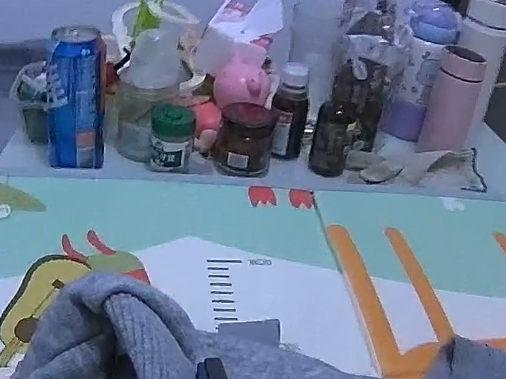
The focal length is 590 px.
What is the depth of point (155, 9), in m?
0.77
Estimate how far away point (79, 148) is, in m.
0.67
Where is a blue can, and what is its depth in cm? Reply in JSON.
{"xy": [74, 59], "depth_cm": 60.8}
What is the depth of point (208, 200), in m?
0.65
